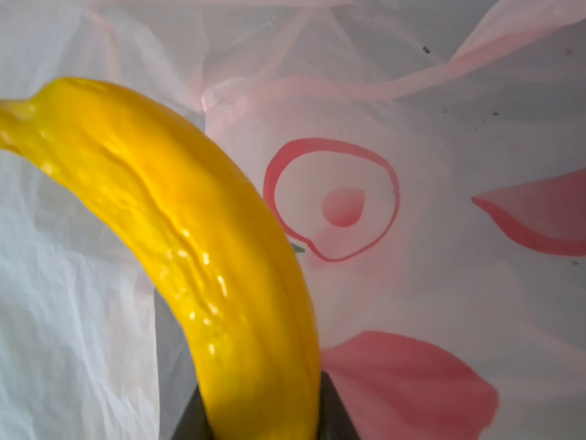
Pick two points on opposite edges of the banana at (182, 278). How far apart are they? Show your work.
Actual size ≈ 9.3 cm
Edges: (24, 99), (317, 431)
Size in the image = √((317 − 24)² + (431 − 99)²) = 443 px
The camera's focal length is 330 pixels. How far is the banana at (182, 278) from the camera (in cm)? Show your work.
Depth = focal length × actual size ÷ size in the image = 330 × 9.3 ÷ 443 = 6.9 cm
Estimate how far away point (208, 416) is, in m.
0.073
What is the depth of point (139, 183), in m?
0.069
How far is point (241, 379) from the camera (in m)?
0.069
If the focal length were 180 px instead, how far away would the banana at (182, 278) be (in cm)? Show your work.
Depth = focal length × actual size ÷ size in the image = 180 × 9.3 ÷ 443 = 3.8 cm
